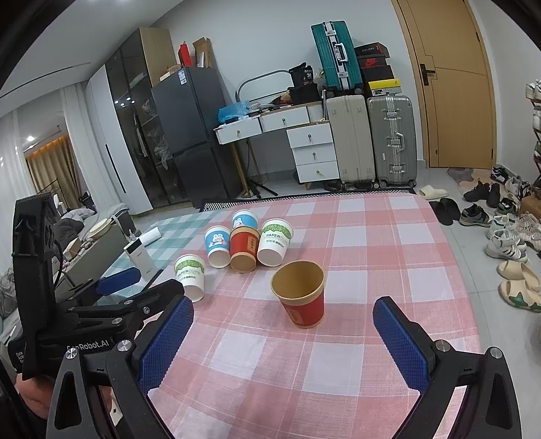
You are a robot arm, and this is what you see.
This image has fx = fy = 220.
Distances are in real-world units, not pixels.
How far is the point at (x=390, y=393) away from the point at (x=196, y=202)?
Roughly 238.5 cm in a straight line.
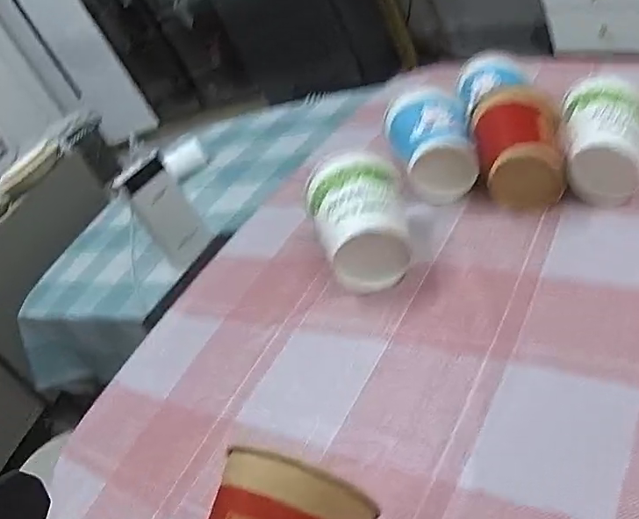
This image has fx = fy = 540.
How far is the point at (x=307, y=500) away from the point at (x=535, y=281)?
Roughly 20.7 cm in a straight line.
